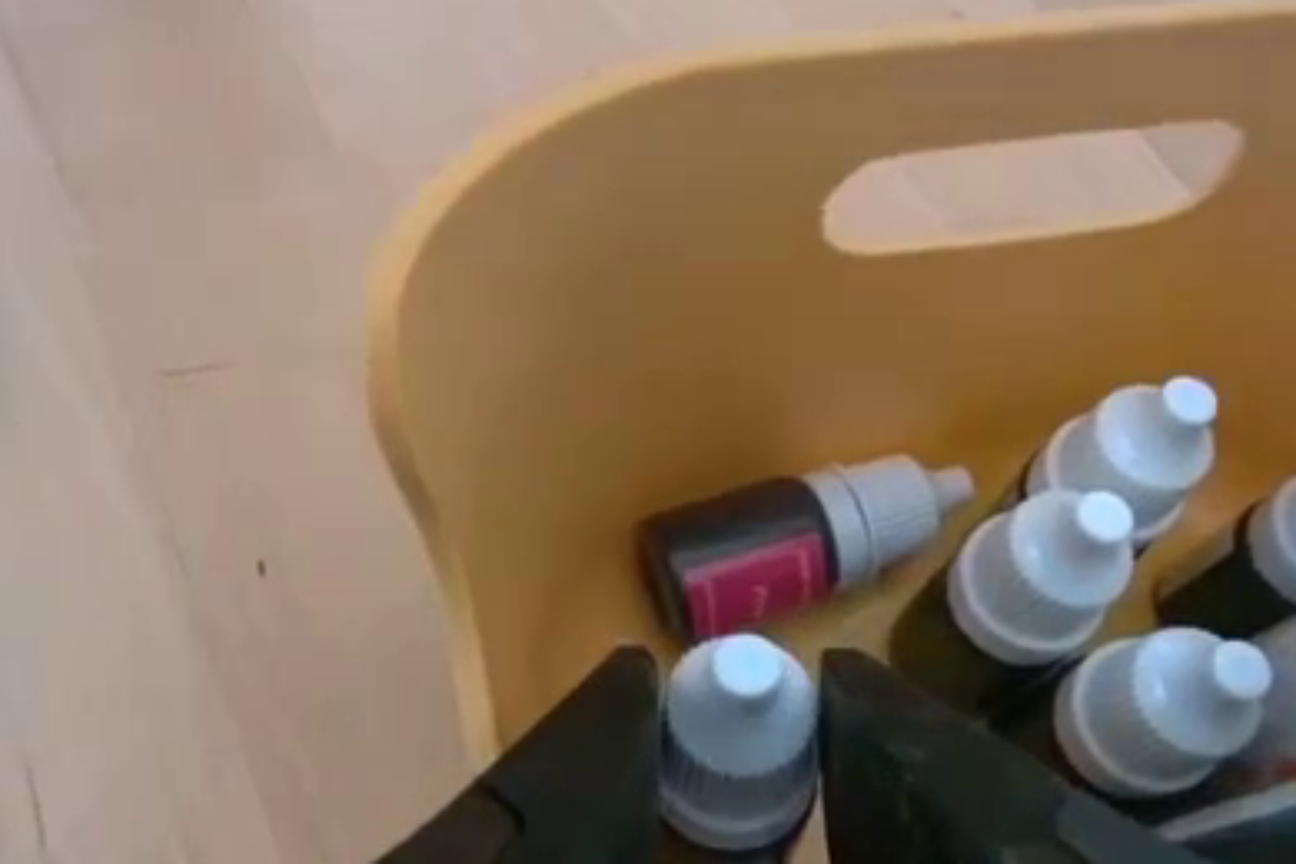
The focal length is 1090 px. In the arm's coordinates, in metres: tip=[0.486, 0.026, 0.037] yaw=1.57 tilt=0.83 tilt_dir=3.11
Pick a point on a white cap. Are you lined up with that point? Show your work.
White cap: at (739, 742)
Spot straight below the gripper: (738, 729)
Gap right in the picture: about -0.002 m
Gap up in the picture: about -0.004 m
Picture right, in the arm's axes = (cos(yaw), sin(yaw)) = (cos(1.57), sin(1.57)) = (0.001, 1.000)
Picture up, in the arm's axes = (-sin(yaw), cos(yaw)) = (-1.000, 0.001)
Move = gap right * picture right + gap up * picture up = -0.002 * (0.001, 1.000) + (-0.004) * (-1.000, 0.001) = (0.004, -0.002) m
Target = tip + move = (0.486, 0.026) + (0.004, -0.002) = (0.490, 0.024) m
Distance to move = sqrt(0.004^2 + (-0.002)^2) = 0.004 m
Lined up (within 0.02 m)? 0.004 < 0.02, so yes
